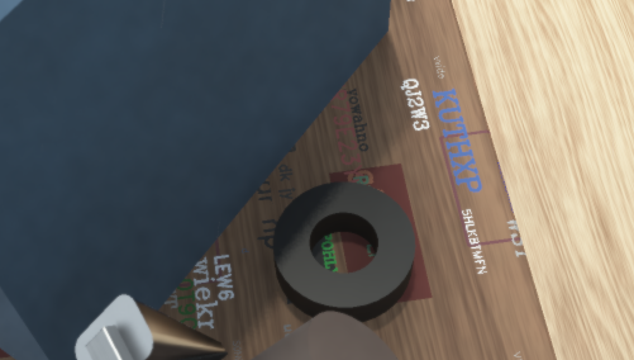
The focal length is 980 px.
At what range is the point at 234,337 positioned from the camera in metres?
0.451

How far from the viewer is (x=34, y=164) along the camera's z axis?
0.312 metres

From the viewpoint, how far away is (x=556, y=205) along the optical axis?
1.268 meters

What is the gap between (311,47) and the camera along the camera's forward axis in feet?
1.522

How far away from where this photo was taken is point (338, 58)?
0.501m

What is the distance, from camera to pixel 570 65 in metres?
1.387

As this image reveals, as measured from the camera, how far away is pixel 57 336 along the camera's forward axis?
38.3 centimetres

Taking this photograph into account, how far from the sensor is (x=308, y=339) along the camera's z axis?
0.318 meters

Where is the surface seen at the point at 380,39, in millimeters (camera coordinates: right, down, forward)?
(35, -77, 542)

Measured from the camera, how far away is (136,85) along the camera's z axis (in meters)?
0.343

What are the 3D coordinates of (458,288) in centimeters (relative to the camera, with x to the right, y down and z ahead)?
(6.7, 5.1, 46.4)
